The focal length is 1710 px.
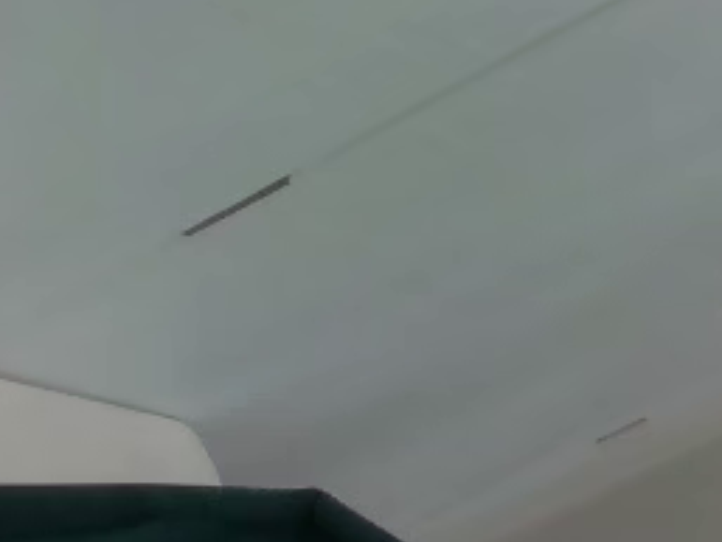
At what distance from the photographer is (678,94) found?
0.664m

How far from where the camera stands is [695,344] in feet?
3.697

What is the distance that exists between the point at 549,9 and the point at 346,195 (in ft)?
0.395

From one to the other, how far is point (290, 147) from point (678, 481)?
1.127m

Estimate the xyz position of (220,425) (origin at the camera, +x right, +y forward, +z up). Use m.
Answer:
(-0.069, 0.852, -0.076)

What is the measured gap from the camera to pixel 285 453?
0.959 metres

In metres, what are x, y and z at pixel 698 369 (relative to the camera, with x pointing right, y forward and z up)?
(0.236, 1.220, -0.068)

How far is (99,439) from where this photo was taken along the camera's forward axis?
0.727m

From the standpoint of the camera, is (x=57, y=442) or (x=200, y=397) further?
(x=200, y=397)

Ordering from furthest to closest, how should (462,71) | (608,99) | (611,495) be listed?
1. (611,495)
2. (608,99)
3. (462,71)

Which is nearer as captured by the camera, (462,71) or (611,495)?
(462,71)

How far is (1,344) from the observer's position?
2.075ft

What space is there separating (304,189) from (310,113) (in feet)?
0.202

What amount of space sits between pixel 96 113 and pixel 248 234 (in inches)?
5.67

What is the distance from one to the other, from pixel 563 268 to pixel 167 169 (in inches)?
12.82

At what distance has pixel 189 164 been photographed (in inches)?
21.53

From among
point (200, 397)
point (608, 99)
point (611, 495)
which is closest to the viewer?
point (608, 99)

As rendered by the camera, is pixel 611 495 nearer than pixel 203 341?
No

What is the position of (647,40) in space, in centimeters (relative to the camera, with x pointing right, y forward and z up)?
(10.1, 60.1, 8.1)

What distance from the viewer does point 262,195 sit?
59.5cm

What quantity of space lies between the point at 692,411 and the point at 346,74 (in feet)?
2.968

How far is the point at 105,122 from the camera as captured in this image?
1.626 ft

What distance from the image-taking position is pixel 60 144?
0.498m
